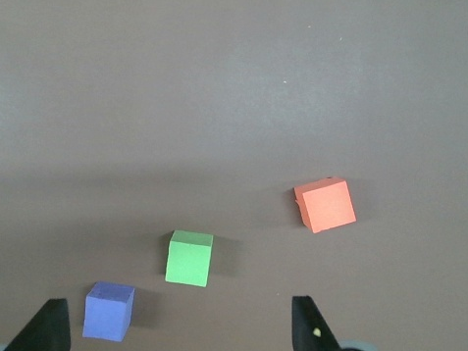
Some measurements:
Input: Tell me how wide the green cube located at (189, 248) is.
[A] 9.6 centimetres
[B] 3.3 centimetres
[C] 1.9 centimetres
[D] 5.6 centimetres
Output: D
